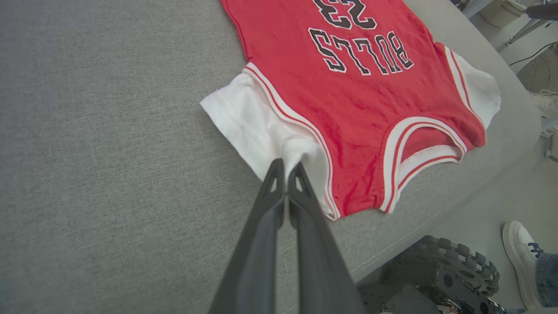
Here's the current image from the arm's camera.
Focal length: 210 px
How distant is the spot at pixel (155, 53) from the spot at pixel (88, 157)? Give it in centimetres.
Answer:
9.8cm.
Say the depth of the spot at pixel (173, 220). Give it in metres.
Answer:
0.139m.
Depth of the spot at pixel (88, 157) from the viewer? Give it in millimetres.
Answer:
134mm.
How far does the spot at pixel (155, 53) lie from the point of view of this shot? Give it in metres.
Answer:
0.176m.
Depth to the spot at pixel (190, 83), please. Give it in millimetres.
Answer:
176mm.
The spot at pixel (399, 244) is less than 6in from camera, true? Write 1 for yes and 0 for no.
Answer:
0
